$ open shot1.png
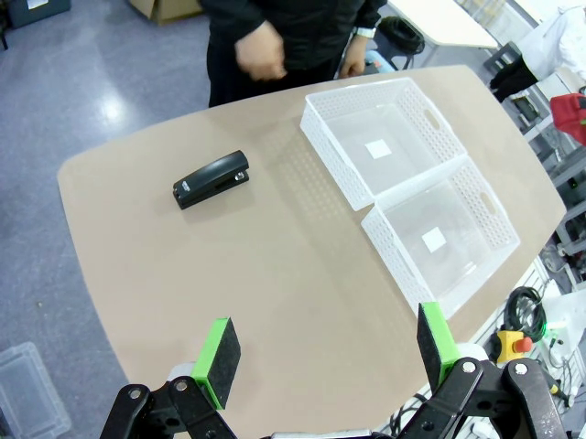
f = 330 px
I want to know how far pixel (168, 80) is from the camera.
approx. 167.8 centimeters
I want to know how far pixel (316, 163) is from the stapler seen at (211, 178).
approx. 20.2 centimeters
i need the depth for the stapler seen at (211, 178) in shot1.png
approx. 46.0 centimeters
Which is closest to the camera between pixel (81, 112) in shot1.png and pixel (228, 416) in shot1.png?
pixel (228, 416) in shot1.png
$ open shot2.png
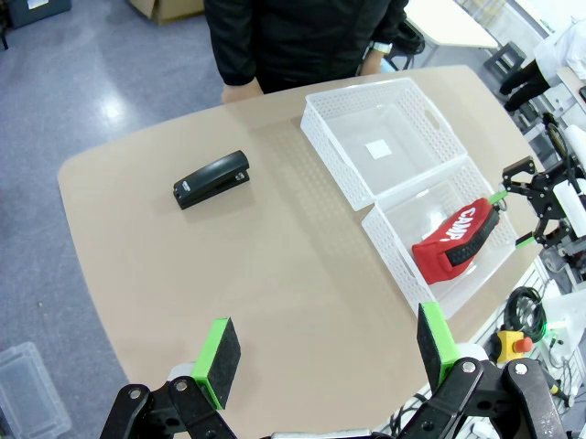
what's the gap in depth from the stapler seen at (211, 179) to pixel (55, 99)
approx. 96.5 centimeters
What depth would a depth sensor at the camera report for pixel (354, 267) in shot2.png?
approx. 52.3 centimeters
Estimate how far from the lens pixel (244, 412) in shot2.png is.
approx. 39.3 centimeters
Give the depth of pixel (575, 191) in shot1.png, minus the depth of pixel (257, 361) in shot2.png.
147.8 centimeters
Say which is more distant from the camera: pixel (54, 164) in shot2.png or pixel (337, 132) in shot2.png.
pixel (54, 164) in shot2.png
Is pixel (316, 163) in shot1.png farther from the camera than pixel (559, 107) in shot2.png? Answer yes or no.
no
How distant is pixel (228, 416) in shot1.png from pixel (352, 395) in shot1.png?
approx. 18.2 centimeters
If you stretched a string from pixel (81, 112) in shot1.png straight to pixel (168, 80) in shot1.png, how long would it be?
approx. 53.4 centimeters
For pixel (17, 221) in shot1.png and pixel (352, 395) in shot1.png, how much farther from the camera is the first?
approx. 70.1 centimeters
